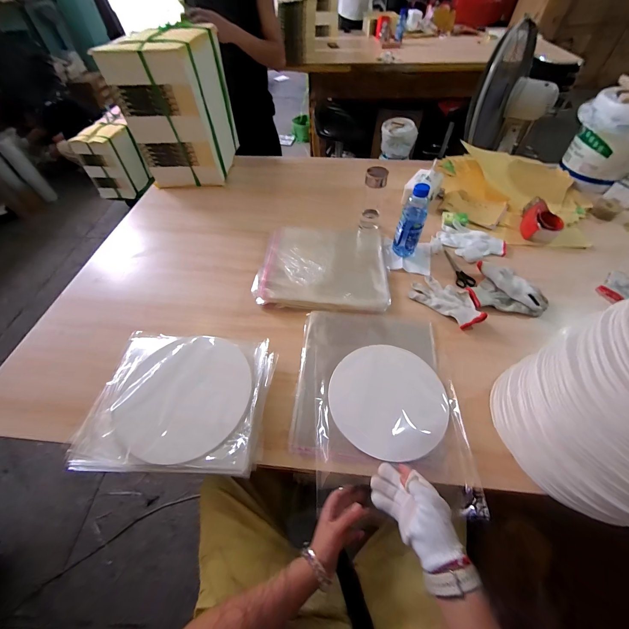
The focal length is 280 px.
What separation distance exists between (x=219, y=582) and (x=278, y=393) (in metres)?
0.328

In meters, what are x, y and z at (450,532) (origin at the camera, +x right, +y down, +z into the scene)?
(0.183, 0.293, 0.371)

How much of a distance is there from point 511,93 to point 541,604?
1.742 m

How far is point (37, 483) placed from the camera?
41.35 inches

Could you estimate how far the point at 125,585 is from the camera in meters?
0.913

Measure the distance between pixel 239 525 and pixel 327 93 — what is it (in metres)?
2.632

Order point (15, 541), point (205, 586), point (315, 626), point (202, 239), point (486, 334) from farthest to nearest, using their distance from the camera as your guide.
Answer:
point (15, 541) > point (202, 239) > point (486, 334) > point (205, 586) > point (315, 626)

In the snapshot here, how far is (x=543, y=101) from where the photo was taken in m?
1.008

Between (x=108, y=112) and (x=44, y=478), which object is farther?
(x=108, y=112)

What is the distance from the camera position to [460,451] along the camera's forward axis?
512mm

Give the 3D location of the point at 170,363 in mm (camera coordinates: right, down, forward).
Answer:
(-282, 95, 540)

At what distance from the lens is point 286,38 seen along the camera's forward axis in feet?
5.857

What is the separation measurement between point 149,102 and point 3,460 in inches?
57.32

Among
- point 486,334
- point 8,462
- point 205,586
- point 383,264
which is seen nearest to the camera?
point 205,586

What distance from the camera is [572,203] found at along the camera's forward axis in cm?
93.0

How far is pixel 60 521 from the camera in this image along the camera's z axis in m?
1.024

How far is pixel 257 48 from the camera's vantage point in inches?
46.64

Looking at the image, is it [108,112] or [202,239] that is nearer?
[202,239]

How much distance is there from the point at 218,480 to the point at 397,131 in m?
2.360

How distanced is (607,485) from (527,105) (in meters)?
1.289

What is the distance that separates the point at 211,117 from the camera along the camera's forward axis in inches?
37.14

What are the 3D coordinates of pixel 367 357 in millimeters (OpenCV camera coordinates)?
(119, 98, 622)

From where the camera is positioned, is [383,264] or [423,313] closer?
[423,313]
